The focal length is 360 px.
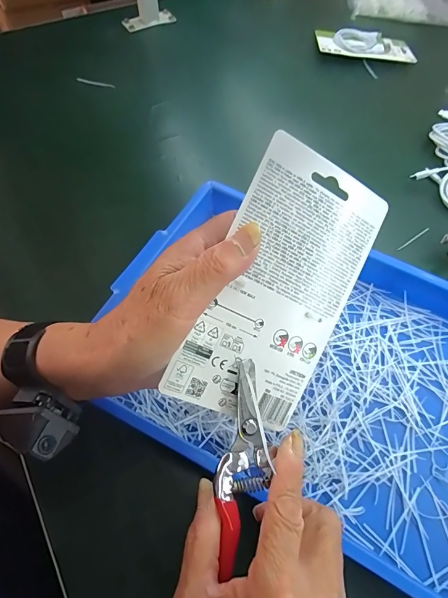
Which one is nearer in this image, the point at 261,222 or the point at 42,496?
the point at 261,222

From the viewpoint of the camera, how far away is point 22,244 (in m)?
0.447

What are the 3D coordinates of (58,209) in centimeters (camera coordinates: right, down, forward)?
(-21.9, -11.9, 47.4)

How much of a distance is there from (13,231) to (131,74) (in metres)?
0.350

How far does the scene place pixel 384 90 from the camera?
1.965 ft

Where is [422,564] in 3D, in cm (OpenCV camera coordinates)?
(16.4, 22.0, 29.6)

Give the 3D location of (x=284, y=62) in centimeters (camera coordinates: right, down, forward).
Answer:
(10.6, -41.3, 62.4)

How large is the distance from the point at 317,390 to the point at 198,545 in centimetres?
18.9

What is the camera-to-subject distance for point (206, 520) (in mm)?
221

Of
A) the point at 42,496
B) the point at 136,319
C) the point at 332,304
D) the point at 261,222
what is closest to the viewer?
the point at 136,319

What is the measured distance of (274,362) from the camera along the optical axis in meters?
0.243

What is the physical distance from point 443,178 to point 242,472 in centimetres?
47.2

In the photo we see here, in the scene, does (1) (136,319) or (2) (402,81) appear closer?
(1) (136,319)

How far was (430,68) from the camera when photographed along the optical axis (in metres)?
0.616

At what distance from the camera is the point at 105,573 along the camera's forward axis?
29.2cm

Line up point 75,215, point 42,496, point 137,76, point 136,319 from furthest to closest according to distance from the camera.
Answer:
point 137,76 → point 75,215 → point 42,496 → point 136,319

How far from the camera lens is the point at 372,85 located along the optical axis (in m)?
0.605

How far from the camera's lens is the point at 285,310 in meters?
0.238

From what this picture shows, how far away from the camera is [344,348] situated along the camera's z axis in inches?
14.89

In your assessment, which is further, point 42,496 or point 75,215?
point 75,215

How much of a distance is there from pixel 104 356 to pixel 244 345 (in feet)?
0.284

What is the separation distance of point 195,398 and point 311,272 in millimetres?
113

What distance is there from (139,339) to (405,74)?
68.2cm
